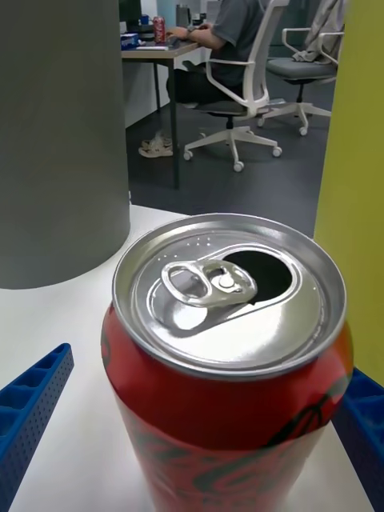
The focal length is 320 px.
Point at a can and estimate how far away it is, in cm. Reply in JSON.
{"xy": [219, 362], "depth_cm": 6.0}
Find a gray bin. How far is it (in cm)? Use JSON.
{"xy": [64, 193], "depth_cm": 22.0}
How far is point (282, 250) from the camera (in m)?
0.08
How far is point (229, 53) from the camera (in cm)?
188.3
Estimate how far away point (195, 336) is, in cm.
6.5
